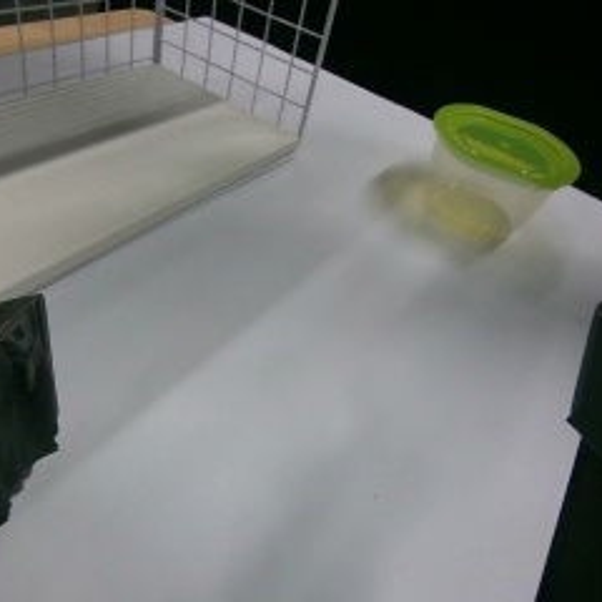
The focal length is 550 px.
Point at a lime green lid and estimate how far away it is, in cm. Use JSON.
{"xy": [497, 144], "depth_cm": 38.2}
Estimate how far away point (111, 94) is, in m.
0.41
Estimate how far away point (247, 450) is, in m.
0.23
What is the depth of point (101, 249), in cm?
29.2
